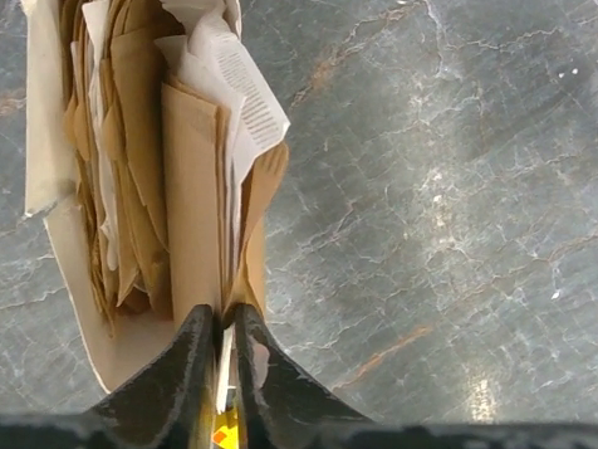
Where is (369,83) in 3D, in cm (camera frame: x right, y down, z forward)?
(3.6, -7.3, 29.3)

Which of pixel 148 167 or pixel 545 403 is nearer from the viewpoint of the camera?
pixel 148 167

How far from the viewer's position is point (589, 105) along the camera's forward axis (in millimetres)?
317

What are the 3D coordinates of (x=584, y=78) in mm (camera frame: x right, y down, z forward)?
(150, -77, 312)

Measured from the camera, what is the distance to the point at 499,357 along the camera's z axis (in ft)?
1.19

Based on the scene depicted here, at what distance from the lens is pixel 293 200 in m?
0.31

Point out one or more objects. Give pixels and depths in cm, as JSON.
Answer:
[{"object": "packet", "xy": [65, 144], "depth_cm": 16.6}]

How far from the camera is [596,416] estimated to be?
0.39 metres

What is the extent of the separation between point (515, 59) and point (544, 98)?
28mm

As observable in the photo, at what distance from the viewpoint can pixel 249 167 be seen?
0.14m

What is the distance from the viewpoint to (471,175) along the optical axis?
12.56 inches

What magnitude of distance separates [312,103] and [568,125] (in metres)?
0.14

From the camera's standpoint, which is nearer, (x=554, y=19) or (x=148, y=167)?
(x=148, y=167)

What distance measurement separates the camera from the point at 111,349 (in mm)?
183

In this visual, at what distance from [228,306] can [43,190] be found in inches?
2.90

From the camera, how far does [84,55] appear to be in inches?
6.11

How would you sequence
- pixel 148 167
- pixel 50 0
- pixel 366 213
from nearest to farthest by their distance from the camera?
1. pixel 50 0
2. pixel 148 167
3. pixel 366 213

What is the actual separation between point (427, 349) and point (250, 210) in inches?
9.73
